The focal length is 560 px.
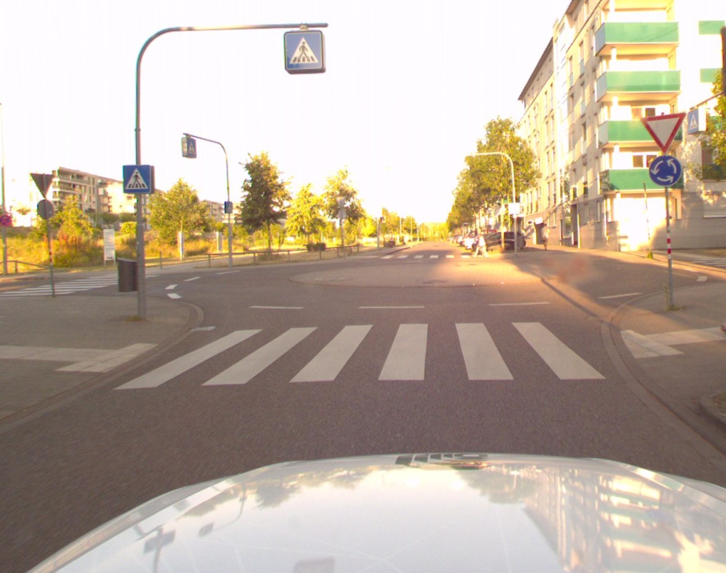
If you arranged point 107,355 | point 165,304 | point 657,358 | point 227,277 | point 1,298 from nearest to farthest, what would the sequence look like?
1. point 657,358
2. point 107,355
3. point 165,304
4. point 1,298
5. point 227,277

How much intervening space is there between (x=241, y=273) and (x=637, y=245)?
21.9 m

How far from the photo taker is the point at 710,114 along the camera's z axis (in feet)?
98.9

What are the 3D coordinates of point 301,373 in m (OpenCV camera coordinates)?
(-0.67, 0.99, 6.89)

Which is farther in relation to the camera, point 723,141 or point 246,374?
point 723,141

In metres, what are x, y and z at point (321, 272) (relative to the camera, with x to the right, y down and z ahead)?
(-1.60, -0.63, 24.30)

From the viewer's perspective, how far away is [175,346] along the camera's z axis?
9.73 metres

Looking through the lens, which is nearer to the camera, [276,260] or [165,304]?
[165,304]

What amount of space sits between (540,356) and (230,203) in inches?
930

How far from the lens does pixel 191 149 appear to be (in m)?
24.9

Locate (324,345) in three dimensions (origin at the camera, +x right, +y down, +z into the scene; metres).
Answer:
(-0.52, 0.85, 8.68)

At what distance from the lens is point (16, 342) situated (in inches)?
396

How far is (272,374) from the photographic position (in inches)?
274

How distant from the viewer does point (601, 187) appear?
3259 centimetres

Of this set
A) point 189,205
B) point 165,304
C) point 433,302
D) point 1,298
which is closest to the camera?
point 433,302

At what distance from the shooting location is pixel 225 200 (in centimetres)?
2839

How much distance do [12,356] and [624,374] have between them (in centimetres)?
830

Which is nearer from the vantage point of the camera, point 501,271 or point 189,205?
point 501,271

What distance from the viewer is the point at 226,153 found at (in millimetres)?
28318

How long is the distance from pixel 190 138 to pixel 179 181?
26542mm

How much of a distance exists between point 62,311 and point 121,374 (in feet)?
26.2

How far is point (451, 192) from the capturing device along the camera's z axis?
2681 inches

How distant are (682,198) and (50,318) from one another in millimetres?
31384
